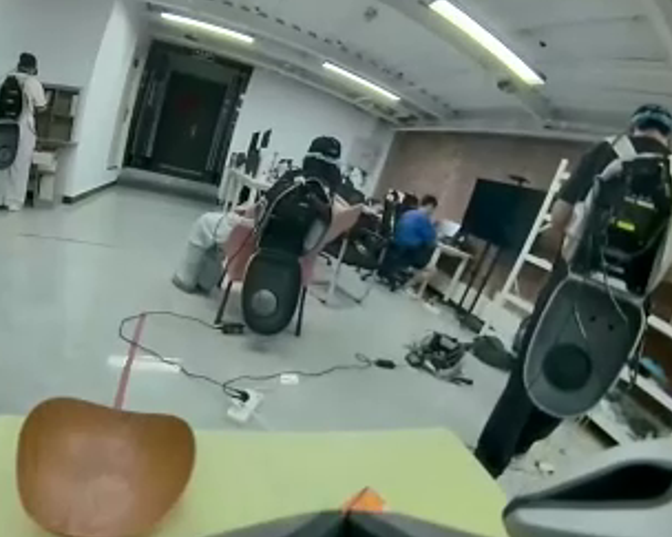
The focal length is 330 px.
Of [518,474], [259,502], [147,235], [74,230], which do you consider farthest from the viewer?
[147,235]

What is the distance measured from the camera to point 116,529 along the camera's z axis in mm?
286

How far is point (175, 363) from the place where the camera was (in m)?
1.35

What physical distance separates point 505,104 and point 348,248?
339.7 centimetres

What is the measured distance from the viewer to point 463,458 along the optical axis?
0.67 metres

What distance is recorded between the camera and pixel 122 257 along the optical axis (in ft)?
7.62

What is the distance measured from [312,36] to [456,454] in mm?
5305

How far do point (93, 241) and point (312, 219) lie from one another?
1.98 metres

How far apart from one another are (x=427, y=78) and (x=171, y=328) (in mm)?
4810

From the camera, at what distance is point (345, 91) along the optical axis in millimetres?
5432

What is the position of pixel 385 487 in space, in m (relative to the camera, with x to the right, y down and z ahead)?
(0.093, 0.399, 0.522)

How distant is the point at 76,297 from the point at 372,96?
5.25 metres

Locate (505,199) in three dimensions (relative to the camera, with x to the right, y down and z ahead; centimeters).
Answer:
(191.7, -84.4, 365.9)

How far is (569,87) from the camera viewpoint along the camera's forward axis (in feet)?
10.01

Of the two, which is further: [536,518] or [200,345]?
[200,345]

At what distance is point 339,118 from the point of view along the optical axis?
5679 mm

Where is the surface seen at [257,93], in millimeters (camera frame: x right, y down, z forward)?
(-1258, -2887, 5321)

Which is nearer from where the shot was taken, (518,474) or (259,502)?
(259,502)

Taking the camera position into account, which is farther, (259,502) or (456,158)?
(456,158)

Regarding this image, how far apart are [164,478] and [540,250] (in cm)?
372.8

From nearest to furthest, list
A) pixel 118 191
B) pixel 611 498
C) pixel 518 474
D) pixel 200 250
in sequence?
pixel 611 498 → pixel 518 474 → pixel 200 250 → pixel 118 191

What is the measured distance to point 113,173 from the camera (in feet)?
16.40

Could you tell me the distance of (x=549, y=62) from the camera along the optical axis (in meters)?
2.84
